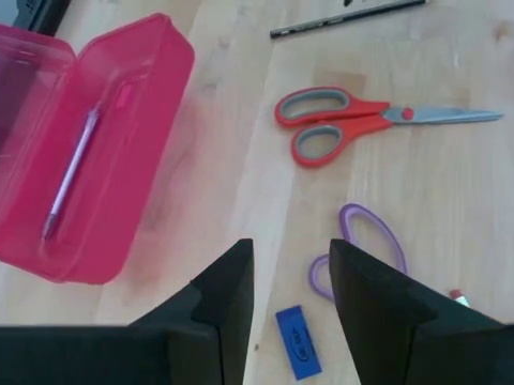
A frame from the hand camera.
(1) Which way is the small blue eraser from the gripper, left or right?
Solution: right
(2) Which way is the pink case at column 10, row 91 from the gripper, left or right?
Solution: left
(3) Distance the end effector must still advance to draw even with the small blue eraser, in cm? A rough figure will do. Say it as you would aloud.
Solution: eleven centimetres
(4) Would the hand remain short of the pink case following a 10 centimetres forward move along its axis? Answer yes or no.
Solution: yes
